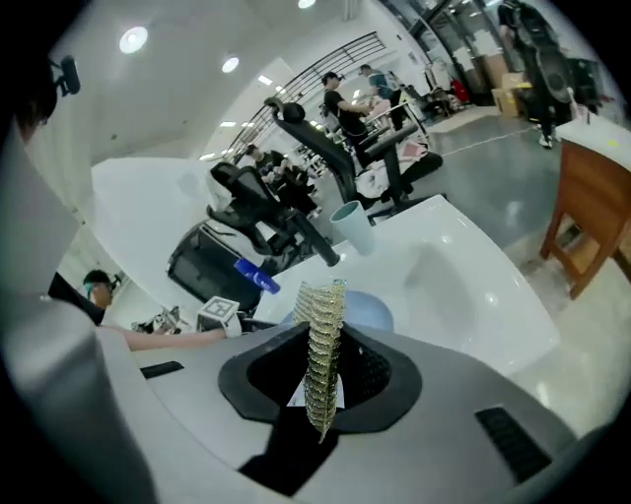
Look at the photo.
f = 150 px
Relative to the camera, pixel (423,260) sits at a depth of 11 inches.
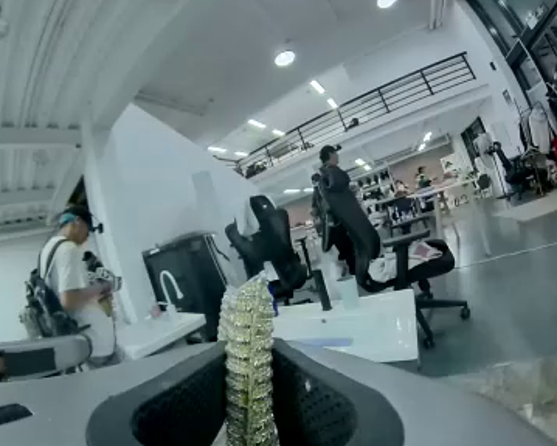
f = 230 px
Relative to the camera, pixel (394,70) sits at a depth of 192 inches.
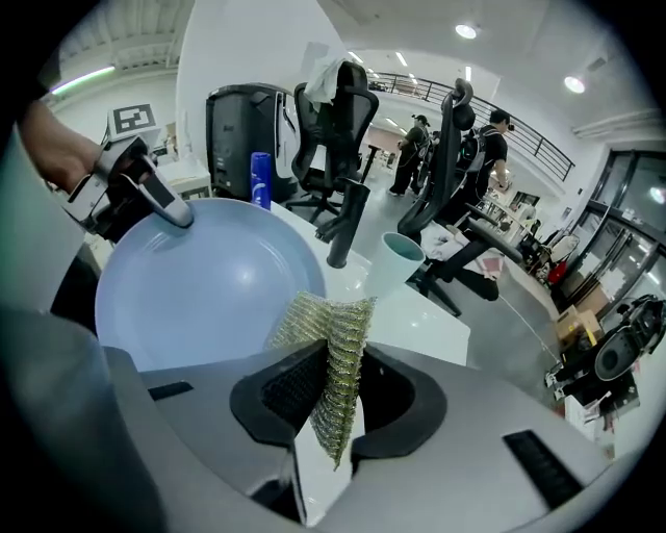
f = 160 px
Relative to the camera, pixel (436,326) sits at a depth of 11 inches.
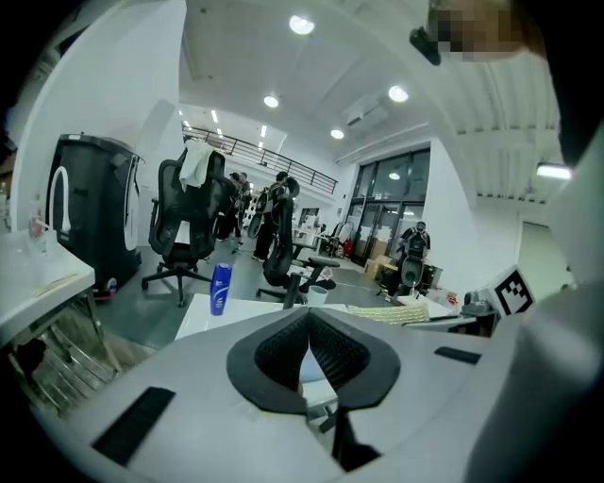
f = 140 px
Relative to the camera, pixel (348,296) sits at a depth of 84 inches.
